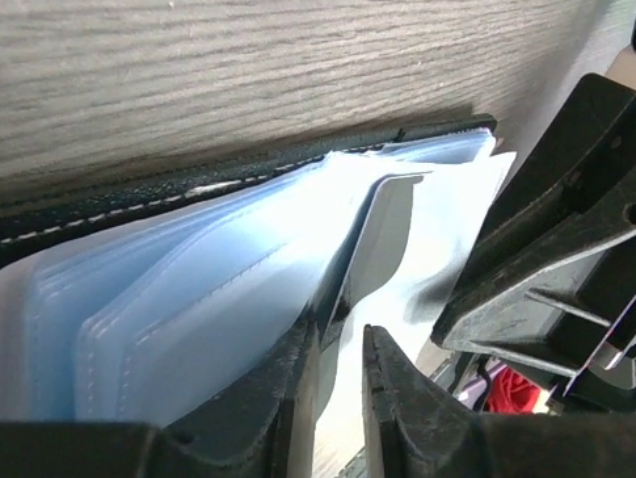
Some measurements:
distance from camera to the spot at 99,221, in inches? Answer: approx. 3.0 in
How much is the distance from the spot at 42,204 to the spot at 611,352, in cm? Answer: approx. 21.2 cm
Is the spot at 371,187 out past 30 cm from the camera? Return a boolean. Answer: false
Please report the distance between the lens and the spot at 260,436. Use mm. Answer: approx. 72 mm
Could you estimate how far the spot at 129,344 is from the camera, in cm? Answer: approx. 8.6 cm
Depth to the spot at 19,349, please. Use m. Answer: approx. 0.073 m
